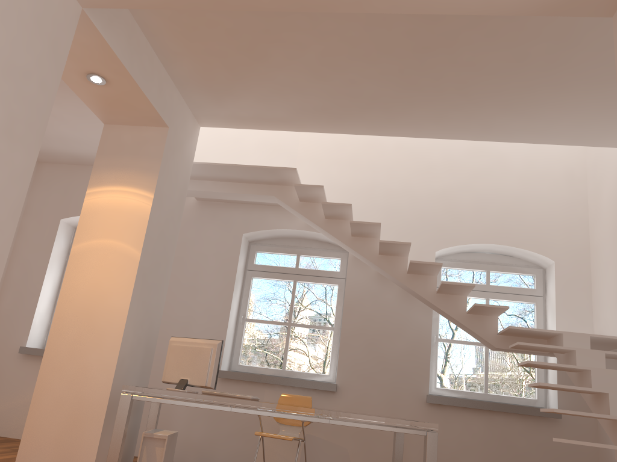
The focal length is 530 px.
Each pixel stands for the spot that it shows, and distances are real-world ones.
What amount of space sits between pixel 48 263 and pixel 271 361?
3.40 meters

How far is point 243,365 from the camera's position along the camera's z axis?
20.7ft

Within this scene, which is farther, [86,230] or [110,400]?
[86,230]

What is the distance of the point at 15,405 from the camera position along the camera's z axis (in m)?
6.15

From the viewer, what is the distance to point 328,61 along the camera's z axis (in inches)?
168

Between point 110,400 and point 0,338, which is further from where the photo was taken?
point 0,338

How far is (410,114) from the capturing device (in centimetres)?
490

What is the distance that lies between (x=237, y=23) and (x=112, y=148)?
1.71 meters

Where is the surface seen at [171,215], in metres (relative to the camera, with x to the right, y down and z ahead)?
(-1.29, -0.14, 5.04)

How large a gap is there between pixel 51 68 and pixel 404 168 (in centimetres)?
432

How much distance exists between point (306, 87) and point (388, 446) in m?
3.71

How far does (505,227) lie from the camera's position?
615 cm

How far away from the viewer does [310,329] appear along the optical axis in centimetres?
813

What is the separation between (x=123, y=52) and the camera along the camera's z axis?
3934 mm

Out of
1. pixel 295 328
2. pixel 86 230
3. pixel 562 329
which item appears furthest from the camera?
pixel 295 328

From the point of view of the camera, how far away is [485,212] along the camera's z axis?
245 inches

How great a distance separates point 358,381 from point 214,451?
172cm

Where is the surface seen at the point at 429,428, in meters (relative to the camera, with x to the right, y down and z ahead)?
(0.85, 1.39, 3.77)

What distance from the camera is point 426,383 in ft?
18.7

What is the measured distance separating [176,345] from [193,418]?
76.0 inches

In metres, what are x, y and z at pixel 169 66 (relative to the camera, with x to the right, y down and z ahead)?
(-1.20, -1.42, 4.61)

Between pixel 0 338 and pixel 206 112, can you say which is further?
pixel 0 338

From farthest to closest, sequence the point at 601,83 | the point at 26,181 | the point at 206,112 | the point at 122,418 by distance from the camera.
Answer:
the point at 206,112, the point at 601,83, the point at 122,418, the point at 26,181
